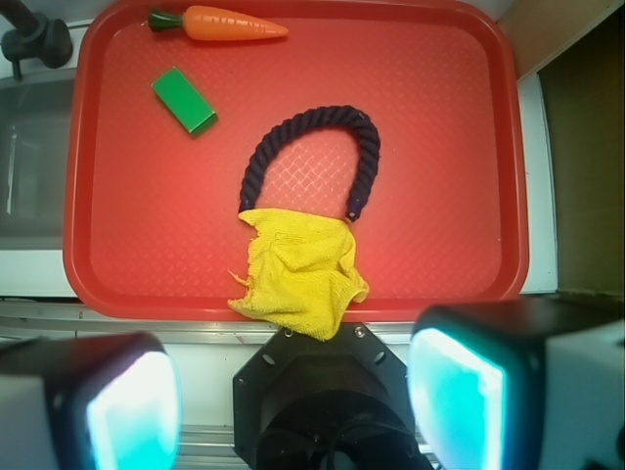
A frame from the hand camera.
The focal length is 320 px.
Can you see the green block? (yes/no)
yes

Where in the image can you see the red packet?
not in this picture

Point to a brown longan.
not in view

